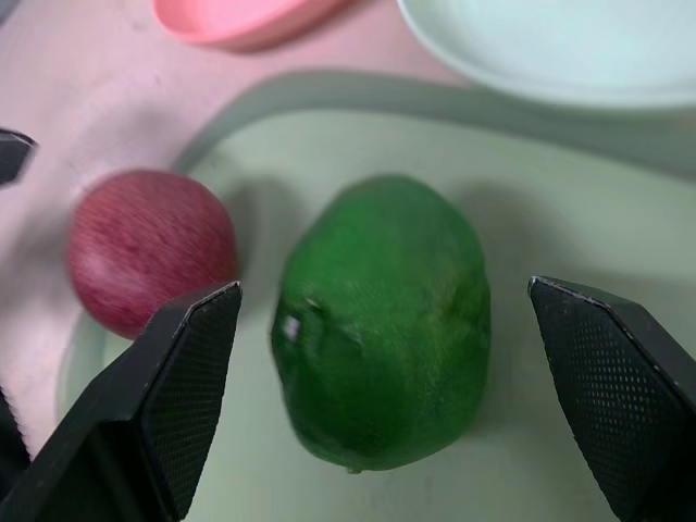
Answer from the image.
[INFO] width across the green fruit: 51 mm.
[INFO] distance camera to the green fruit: 87 mm.
